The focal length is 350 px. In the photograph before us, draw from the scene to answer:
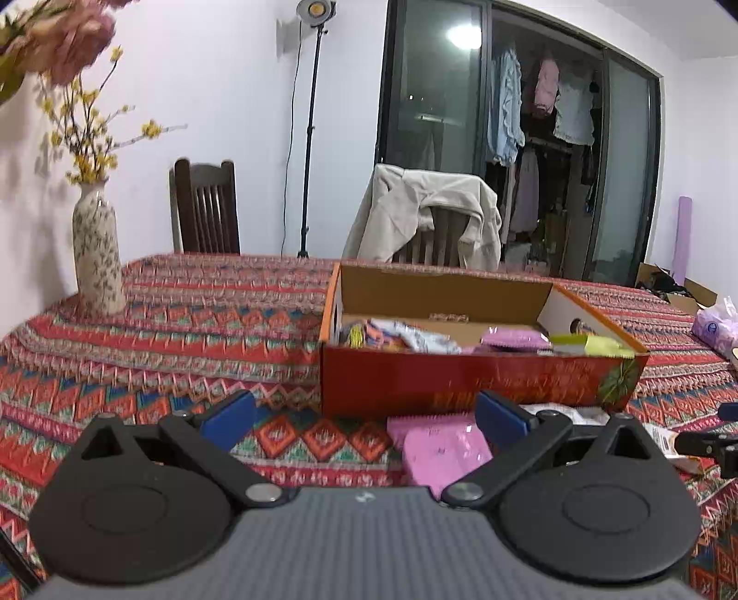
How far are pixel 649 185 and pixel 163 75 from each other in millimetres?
3126

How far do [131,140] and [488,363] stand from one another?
761mm

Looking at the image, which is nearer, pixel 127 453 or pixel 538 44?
pixel 127 453

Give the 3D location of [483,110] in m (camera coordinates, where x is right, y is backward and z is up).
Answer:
(0.732, -1.820, 1.239)

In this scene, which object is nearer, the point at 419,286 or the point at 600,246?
the point at 419,286

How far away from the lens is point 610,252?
2.264m

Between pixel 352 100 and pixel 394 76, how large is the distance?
33.0 centimetres

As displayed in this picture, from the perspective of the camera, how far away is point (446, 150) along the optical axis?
6.536 ft

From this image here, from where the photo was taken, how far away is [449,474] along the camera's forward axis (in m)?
0.195

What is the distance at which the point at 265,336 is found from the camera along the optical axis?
0.389 meters

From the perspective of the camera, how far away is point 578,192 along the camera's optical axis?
3.292 m

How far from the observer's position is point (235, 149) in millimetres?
1125

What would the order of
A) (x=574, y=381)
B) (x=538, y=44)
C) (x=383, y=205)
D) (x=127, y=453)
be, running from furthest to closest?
(x=538, y=44)
(x=383, y=205)
(x=574, y=381)
(x=127, y=453)

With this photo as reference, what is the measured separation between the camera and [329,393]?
257mm

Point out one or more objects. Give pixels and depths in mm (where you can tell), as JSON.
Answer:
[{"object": "pink packet", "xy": [441, 446], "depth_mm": 220}, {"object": "flowered vase", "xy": [97, 259], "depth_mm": 354}, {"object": "purple tissue pack", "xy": [715, 328]}, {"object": "red cardboard box", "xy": [480, 383]}, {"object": "patterned tablecloth", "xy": [194, 323], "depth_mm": 401}]

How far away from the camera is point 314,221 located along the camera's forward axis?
1.858 m

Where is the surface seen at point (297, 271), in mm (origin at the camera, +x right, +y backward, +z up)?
(-130, -643, 69)

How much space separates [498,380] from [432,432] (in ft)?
0.225
